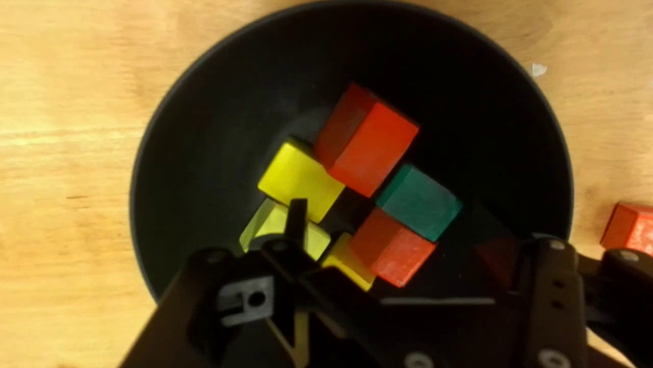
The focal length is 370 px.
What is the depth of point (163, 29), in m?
0.18
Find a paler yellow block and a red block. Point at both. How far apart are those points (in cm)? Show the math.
Paler yellow block: at (296, 178), depth: about 18.3 cm
Red block: at (366, 136), depth: about 16.5 cm
Difference across the image: about 3.7 cm
Depth difference = 18.3 - 16.5 = 1.8 cm
Distance = sqrt(difference across the image^2 + depth difference^2) = sqrt(3.7^2 + 1.8^2) = 4.1 cm
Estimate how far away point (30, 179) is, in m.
0.21
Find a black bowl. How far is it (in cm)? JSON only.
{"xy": [255, 95], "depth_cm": 17.0}
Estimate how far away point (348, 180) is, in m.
0.17
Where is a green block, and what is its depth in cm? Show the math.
Position in the image: (416, 200)
Edges: (390, 183), (449, 223)
Apparent size = sqrt((449 - 390)^2 + (223 - 183)^2) = 71 px
True size: about 3.5 cm
Depth = focal length * true size / apparent size = 370 * 3.5 / 71 = 18.2 cm
